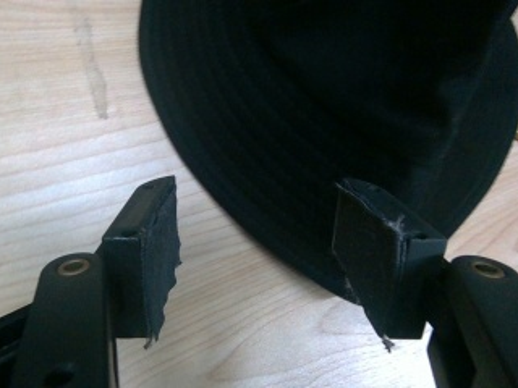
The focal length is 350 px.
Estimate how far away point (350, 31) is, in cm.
14.5
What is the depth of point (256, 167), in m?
0.177
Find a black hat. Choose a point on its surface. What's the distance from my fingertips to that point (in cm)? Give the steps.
Where the fingertips would meet: at (255, 217), depth ≈ 11.4 cm
Black hat: at (314, 92), depth ≈ 15.8 cm
Forward = object depth - fingertip depth = 15.8 - 11.4 = 4.4 cm
Right of the fingertips ≈ 3.1 cm
Down from the fingertips ≈ -5.3 cm
Distance = √(forward² + right² + down²) = √(4.4² + 3.1² + (-5.3)²) = 7.6 cm
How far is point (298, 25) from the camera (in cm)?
15.9
